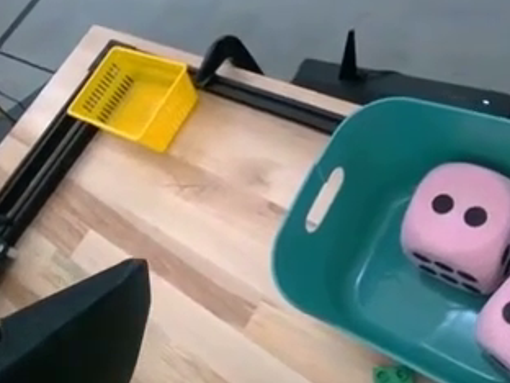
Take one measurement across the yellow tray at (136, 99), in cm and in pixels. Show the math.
Actual span ≈ 11.3 cm
Opposite edges: (120, 135), (150, 57)
Span in pixels = √((150 - 120)² + (135 - 57)²) = 84 px
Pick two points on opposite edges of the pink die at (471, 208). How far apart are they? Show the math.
Actual span ≈ 9.8 cm
Opposite edges: (441, 280), (489, 169)
Span in pixels = √((489 - 441)² + (280 - 169)²) = 121 px
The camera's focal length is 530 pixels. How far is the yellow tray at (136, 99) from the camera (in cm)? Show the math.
Distance from the camera = focal length × actual span / span in pixels = 530 × 11.3 / 84 = 71.3 cm
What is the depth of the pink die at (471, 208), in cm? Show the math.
Distance from the camera = focal length × actual span / span in pixels = 530 × 9.8 / 121 = 42.9 cm
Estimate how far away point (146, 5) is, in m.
2.422
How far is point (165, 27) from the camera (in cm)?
229.5
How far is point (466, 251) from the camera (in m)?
0.394
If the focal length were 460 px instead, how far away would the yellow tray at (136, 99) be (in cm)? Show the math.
Distance from the camera = focal length × actual span / span in pixels = 460 × 11.3 / 84 = 61.9 cm
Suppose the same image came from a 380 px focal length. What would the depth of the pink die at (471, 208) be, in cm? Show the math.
Distance from the camera = focal length × actual span / span in pixels = 380 × 9.8 / 121 = 30.8 cm
